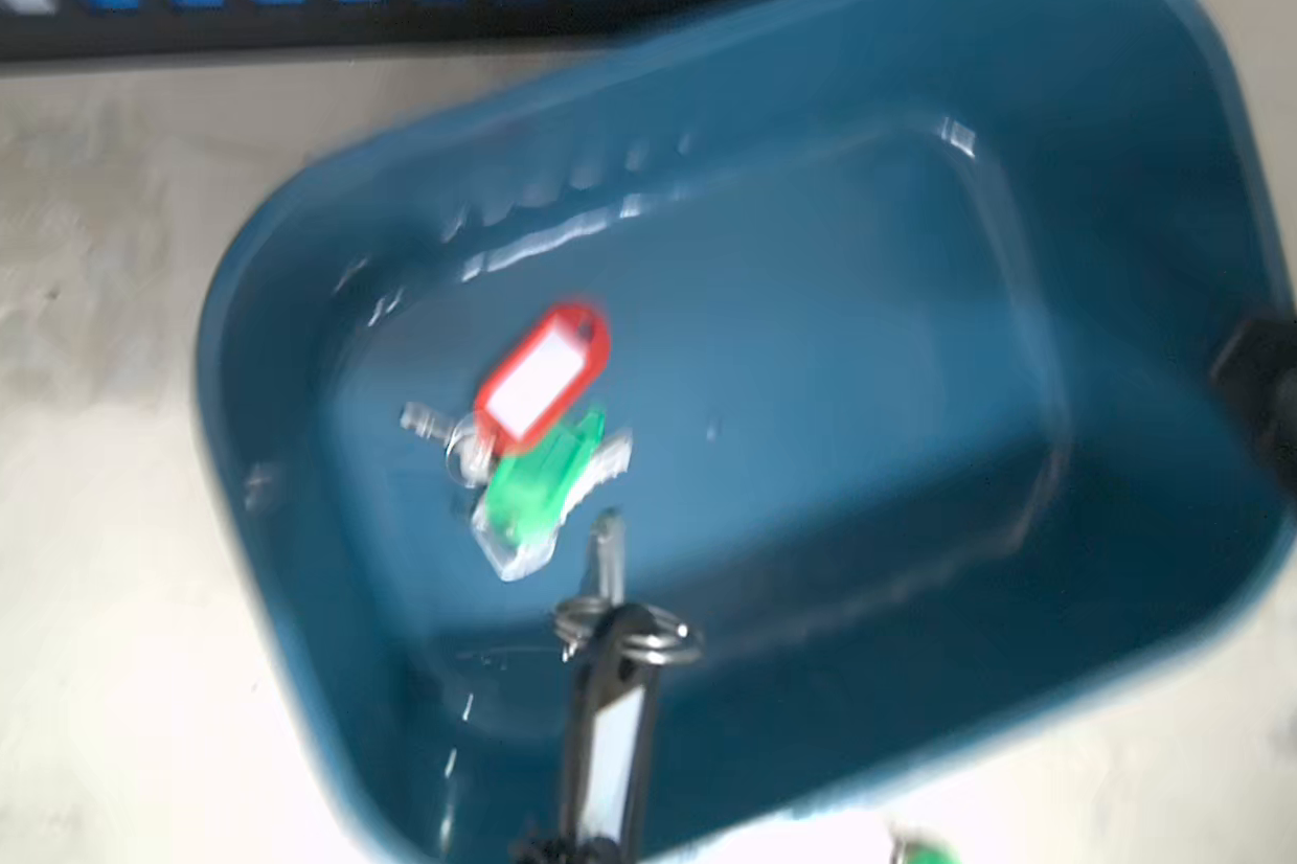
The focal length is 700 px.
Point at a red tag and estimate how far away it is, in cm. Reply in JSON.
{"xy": [554, 365], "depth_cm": 20.4}
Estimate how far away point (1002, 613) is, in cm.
21.0
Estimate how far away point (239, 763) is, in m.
0.210
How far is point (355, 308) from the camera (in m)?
0.197
